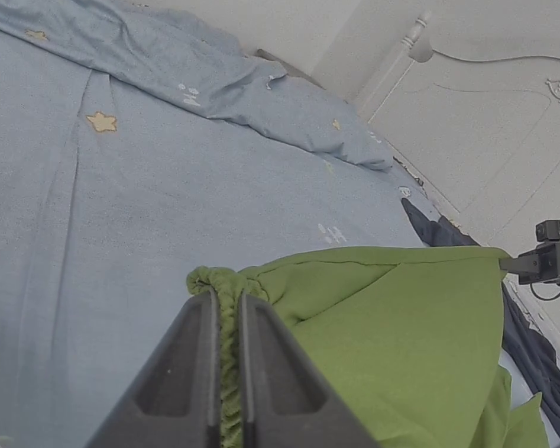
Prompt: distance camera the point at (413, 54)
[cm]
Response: Depth: 111.7cm.

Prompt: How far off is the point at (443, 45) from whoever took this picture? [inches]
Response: Looks like 40.3in.

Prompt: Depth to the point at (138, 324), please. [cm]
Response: Its depth is about 16.9cm.

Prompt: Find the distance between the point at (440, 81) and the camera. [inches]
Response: Maybe 40.6in.

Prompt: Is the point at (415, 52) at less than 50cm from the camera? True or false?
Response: False.

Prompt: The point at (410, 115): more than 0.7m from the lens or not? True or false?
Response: True.

